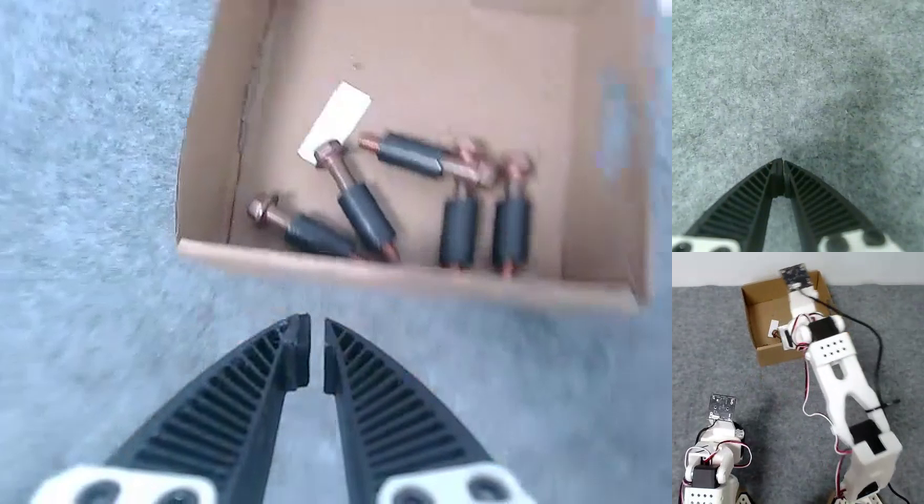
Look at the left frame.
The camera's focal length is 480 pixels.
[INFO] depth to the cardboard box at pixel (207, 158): 0.21 m.
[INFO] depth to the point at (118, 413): 0.24 m.
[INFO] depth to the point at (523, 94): 0.27 m.
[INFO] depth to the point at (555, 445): 0.23 m.
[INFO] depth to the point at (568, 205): 0.26 m.
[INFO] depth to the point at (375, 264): 0.26 m.
